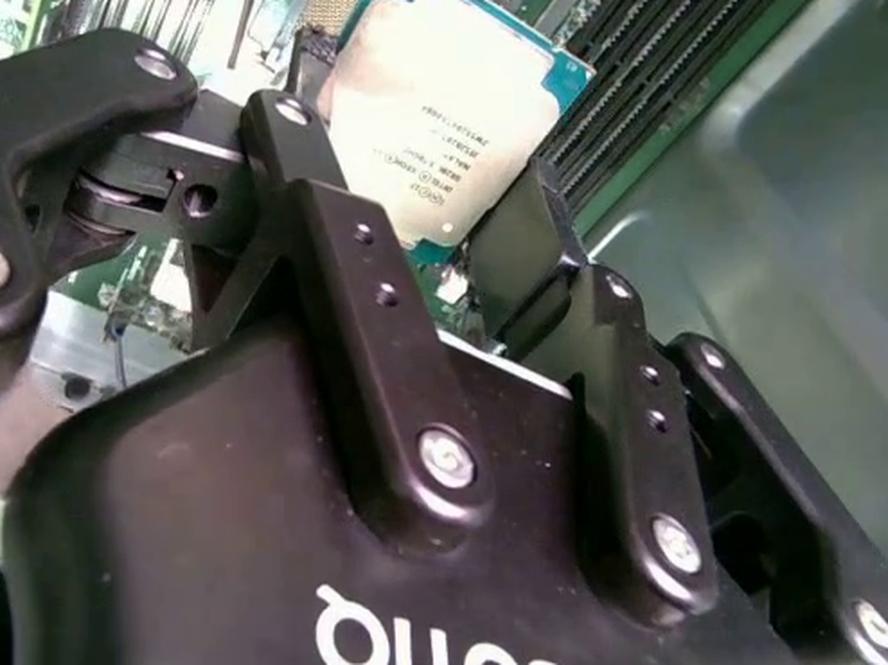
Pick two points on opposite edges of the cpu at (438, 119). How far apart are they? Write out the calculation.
Actual size: about 4.0 cm
Opposite edges: (340, 52), (518, 174)
Size in pixels = sqrt((518 - 340)^2 + (174 - 52)^2) = 216 px
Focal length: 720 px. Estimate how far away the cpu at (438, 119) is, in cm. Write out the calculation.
Distance from the camera = focal length * actual size / size in pixels = 720 * 4.0 / 216 = 13.3 cm
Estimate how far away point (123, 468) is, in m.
0.054
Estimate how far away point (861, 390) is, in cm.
13.7
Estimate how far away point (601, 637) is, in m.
0.064
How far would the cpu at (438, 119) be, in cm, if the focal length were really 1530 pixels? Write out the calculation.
Distance from the camera = focal length * actual size / size in pixels = 1530 * 4.0 / 216 = 28.3 cm
